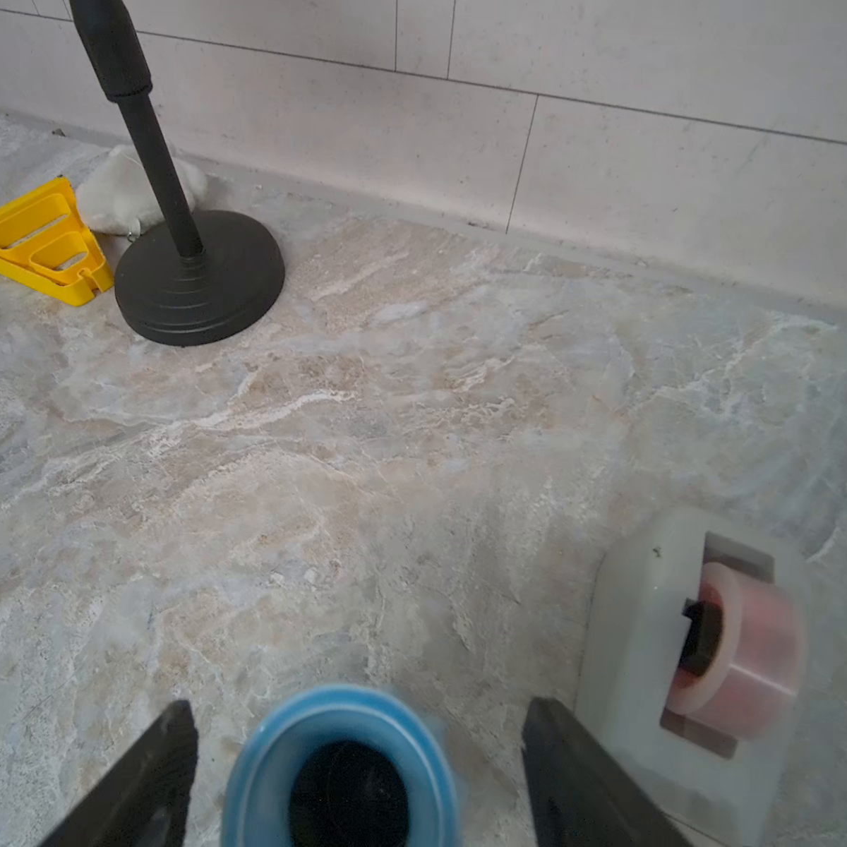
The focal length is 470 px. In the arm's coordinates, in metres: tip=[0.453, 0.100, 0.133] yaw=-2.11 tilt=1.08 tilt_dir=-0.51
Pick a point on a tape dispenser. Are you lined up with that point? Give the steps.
Tape dispenser: at (680, 638)
Where the gripper would land if lowered straight down: (377, 760)
Offset right in the image ~ 0.107 m
Offset up in the image ~ 0.031 m
Image right, in the arm's axes = (cos(yaw), sin(yaw)) = (cos(-2.11), sin(-2.11)) = (-0.513, -0.858)
Image up, in the arm's axes = (-sin(yaw), cos(yaw)) = (0.858, -0.513)
Move = offset right * image right + offset up * image up = 0.107 * (-0.513, -0.858) + 0.031 * (0.858, -0.513) = (-0.028, -0.108) m
New position = tip + move = (0.453, 0.100) + (-0.028, -0.108) = (0.425, -0.008) m
Distance to move = sqrt((-0.028)**2 + (-0.108)**2) = 0.112 m
Lined up (within 0.02 m)? 0.112 >= 0.02, so no
